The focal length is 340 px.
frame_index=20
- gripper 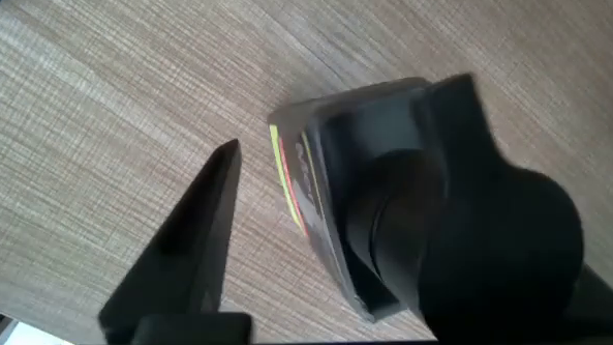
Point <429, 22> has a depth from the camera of 17.8 cm.
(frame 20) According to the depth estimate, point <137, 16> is 15.8 cm from the camera.
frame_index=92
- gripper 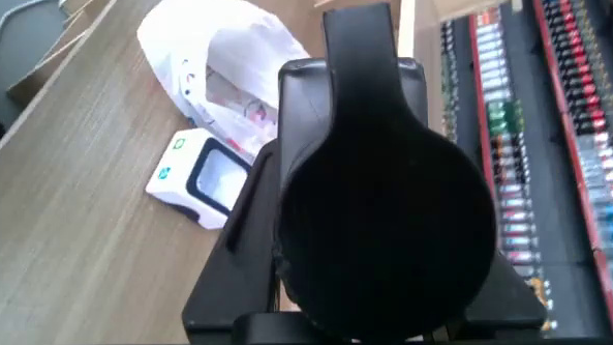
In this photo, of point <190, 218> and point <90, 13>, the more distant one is point <90, 13>.
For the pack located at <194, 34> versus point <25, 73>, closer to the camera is the pack located at <194, 34>.
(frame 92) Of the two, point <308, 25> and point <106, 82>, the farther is point <308, 25>.
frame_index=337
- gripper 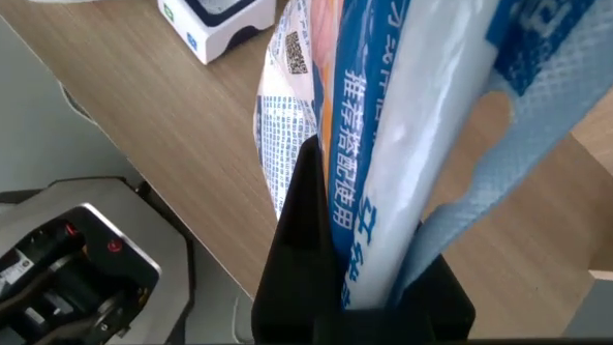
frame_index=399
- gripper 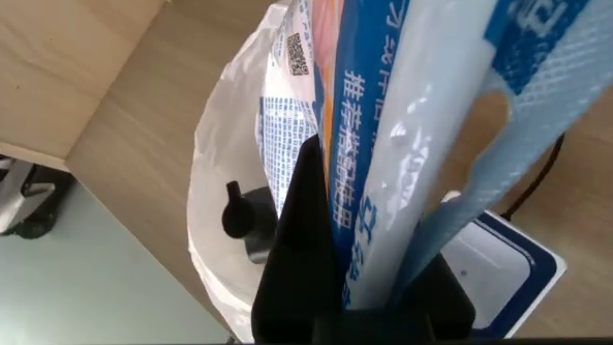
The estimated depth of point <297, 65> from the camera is 12.6 cm.
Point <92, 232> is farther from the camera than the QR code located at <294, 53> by 136.1 cm.
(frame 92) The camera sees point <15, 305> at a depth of 29.2 cm.
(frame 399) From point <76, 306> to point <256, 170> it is 145.6 cm.
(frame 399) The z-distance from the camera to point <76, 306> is 139.6 cm.
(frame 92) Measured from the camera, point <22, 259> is 29.9 cm away.
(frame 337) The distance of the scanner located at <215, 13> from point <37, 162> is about 89.9 cm.
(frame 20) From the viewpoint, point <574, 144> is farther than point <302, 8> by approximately 4.2 cm.
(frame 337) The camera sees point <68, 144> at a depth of 97.1 cm.
